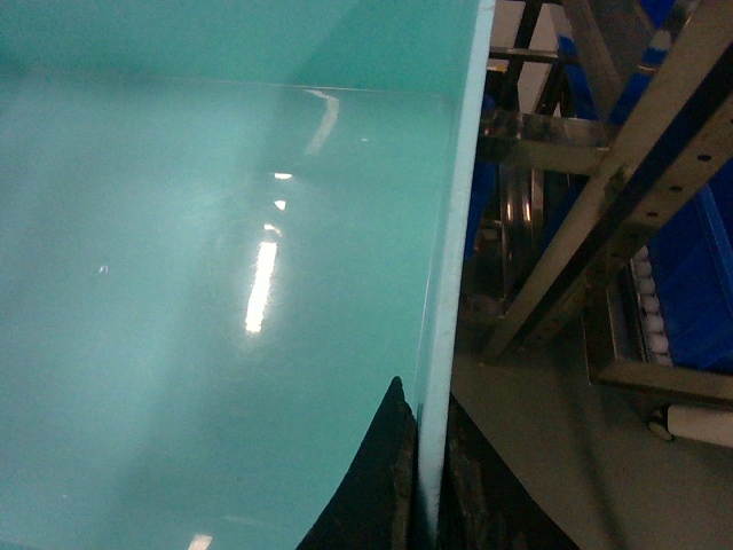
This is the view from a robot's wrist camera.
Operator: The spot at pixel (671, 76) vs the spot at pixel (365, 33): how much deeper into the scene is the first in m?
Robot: 0.173 meters
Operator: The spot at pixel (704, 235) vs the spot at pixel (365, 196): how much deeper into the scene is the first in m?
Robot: 0.397 meters
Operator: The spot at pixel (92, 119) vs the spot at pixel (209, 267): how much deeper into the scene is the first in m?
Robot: 0.030 meters
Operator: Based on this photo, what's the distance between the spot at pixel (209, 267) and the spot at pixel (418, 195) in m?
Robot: 0.096 meters
